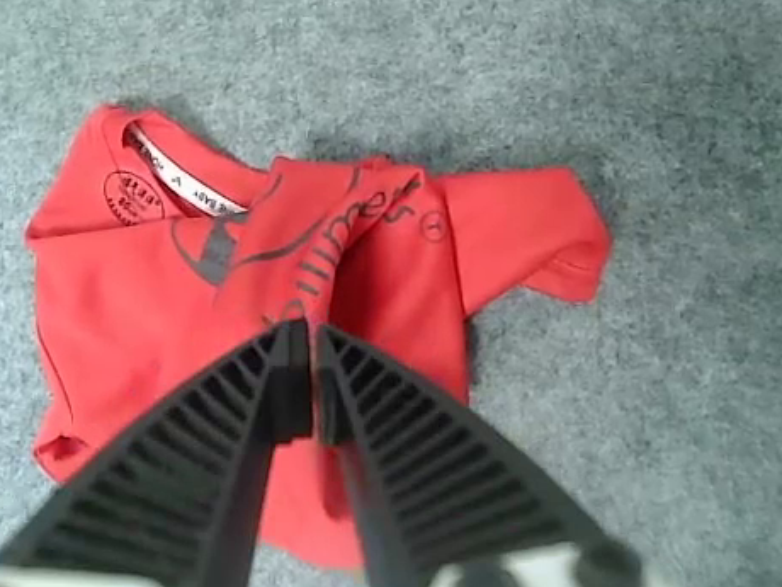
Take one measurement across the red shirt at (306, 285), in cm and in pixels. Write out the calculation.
Physical span ≈ 23.4 cm
Edge pixels: (38, 294), (599, 276)
Apparent span = √((599 − 38)² + (294 − 276)²) = 561 px
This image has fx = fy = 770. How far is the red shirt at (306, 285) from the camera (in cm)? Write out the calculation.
Depth = focal length × physical span ÷ apparent span = 770 × 23.4 ÷ 561 = 32.1 cm
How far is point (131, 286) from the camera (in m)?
0.32
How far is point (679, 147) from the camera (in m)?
0.29
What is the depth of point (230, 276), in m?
0.27
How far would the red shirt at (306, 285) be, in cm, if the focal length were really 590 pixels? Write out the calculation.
Depth = focal length × physical span ÷ apparent span = 590 × 23.4 ÷ 561 = 24.6 cm
